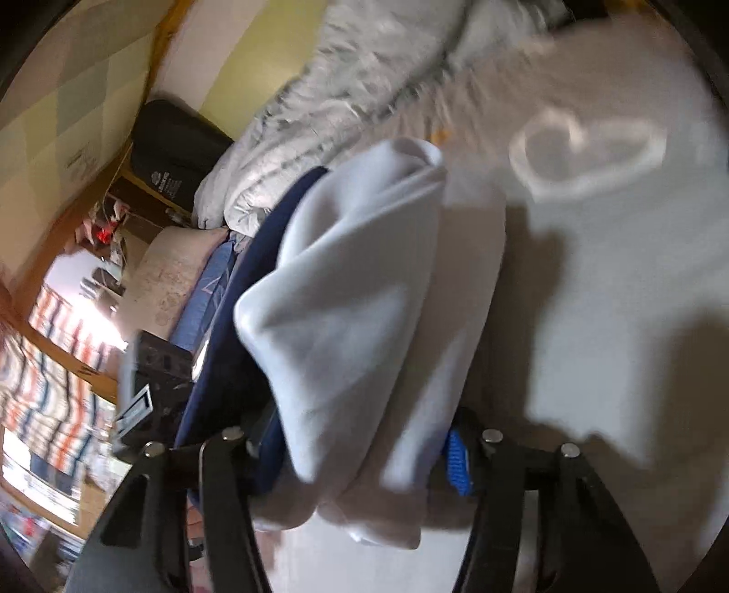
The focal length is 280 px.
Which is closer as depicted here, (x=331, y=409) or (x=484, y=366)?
(x=331, y=409)

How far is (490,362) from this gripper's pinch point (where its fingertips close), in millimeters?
65

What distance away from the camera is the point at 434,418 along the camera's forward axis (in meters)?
0.093

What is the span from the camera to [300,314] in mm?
80

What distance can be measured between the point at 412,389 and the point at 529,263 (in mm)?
101

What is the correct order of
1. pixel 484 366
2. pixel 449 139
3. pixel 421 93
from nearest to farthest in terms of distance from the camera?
1. pixel 484 366
2. pixel 449 139
3. pixel 421 93

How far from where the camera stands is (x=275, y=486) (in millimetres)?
79

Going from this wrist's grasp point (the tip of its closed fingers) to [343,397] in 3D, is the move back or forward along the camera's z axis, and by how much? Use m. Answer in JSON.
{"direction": "back", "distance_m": 0.046}

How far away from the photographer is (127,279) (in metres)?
1.349

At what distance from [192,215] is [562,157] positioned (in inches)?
51.34

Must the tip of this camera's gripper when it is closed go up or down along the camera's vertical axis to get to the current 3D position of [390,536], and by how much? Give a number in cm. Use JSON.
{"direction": "down", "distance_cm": 5.7}

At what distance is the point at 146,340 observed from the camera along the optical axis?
7.56 inches

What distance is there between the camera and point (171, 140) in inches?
32.47

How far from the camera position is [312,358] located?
3.20 inches

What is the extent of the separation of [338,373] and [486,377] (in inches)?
3.35

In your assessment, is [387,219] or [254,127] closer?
[387,219]

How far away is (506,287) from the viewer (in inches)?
5.61

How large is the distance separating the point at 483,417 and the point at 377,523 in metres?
0.070

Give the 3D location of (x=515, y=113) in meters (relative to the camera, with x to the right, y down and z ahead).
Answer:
(0.155, -0.196, 0.199)

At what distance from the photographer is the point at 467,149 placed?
0.237 meters

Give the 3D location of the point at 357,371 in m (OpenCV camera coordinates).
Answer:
(-0.001, 0.019, 0.085)

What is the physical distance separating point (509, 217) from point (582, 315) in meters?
0.090

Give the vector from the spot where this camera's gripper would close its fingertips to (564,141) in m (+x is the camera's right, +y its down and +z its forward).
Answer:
(0.151, -0.162, 0.011)

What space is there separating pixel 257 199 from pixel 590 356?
0.800 metres

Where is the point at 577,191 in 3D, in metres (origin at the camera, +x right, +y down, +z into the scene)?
(0.132, -0.071, 0.122)

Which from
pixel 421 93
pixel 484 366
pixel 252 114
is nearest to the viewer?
pixel 484 366

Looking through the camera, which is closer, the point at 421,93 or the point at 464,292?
the point at 464,292
